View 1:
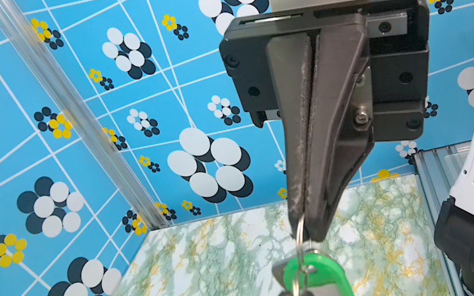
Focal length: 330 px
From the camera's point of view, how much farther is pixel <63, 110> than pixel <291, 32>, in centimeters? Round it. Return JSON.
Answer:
{"estimate_cm": 71}
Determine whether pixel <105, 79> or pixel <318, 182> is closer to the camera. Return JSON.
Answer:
{"estimate": "pixel <318, 182>"}
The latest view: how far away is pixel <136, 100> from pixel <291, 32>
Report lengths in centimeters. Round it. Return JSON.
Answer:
{"estimate_cm": 74}
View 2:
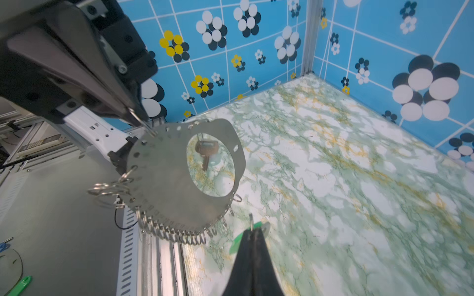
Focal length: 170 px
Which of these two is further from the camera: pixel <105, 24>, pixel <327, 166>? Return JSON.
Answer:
{"estimate": "pixel <327, 166>"}
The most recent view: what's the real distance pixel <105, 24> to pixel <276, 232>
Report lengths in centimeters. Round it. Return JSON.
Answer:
{"estimate_cm": 41}
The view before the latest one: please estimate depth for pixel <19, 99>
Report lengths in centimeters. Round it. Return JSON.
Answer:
{"estimate_cm": 78}
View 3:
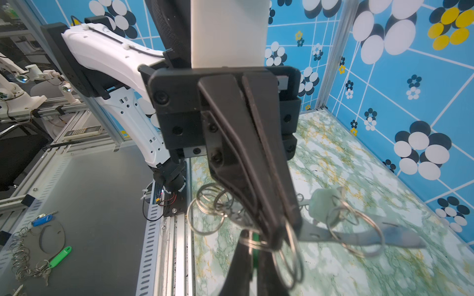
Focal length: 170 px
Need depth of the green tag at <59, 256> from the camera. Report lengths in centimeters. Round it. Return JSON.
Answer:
{"estimate_cm": 42}
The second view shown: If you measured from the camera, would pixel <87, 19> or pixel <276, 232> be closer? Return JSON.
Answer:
{"estimate": "pixel <87, 19>"}
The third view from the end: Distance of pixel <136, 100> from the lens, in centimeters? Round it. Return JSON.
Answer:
{"estimate_cm": 83}
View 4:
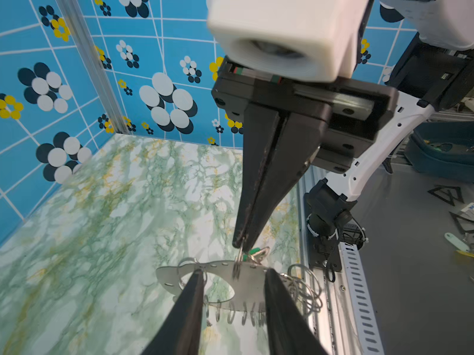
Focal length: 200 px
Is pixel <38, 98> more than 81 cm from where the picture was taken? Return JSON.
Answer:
{"estimate": false}
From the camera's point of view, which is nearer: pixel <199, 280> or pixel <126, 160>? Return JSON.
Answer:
{"estimate": "pixel <199, 280>"}
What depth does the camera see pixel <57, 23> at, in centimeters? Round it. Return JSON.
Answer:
{"estimate_cm": 52}
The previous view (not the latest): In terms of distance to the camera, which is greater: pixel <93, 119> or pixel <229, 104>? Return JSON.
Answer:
{"estimate": "pixel <93, 119>"}
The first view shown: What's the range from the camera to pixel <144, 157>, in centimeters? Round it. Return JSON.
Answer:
{"estimate_cm": 93}
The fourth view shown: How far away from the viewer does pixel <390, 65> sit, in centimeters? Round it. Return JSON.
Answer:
{"estimate_cm": 52}
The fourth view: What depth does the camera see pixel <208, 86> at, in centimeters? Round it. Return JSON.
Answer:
{"estimate_cm": 65}
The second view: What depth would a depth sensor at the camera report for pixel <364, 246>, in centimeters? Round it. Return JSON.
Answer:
{"estimate_cm": 34}
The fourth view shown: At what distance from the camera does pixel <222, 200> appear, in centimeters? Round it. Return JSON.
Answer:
{"estimate_cm": 58}
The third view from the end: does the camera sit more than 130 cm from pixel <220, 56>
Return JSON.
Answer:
{"estimate": false}
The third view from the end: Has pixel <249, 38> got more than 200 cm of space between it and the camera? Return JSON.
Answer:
{"estimate": false}
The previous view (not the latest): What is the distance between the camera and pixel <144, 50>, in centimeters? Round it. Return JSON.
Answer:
{"estimate_cm": 27}
